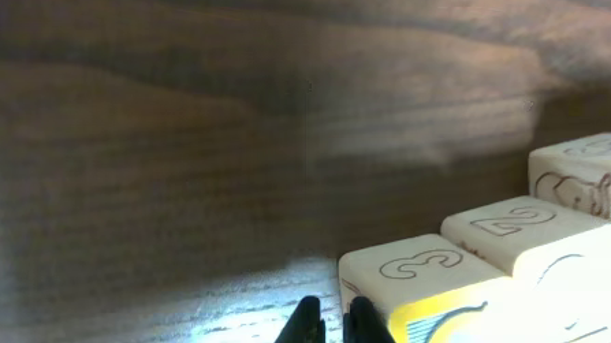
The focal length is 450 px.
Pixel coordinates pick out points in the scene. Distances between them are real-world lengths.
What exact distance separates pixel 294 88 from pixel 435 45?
38 mm

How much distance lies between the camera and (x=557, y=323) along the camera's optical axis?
0.095 m

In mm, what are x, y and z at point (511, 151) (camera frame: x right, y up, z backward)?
(58, 6, -120)

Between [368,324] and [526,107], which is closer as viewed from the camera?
[368,324]

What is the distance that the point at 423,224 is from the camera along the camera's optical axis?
4.61 inches

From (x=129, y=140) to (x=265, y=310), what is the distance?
0.051m

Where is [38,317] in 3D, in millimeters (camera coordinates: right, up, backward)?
(-57, -31, -98)

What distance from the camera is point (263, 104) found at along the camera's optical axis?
102mm

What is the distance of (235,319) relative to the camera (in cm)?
10.9

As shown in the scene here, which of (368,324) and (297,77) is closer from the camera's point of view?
(368,324)

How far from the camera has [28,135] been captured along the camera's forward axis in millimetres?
92

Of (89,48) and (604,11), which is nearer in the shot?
(89,48)

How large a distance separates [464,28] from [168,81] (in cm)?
7.3

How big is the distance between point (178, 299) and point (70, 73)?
0.054 m

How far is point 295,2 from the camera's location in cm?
10.0

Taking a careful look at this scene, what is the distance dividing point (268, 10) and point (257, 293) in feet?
0.217

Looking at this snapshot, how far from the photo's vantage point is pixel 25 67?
0.090 meters

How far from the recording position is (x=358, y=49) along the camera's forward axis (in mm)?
105

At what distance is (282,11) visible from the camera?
0.100m

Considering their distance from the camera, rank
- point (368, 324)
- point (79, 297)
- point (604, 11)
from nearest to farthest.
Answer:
point (368, 324), point (79, 297), point (604, 11)

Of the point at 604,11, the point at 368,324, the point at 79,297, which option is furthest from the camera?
the point at 604,11

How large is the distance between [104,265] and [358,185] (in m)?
0.061

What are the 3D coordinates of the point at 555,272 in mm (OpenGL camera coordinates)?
(54, -22, -93)
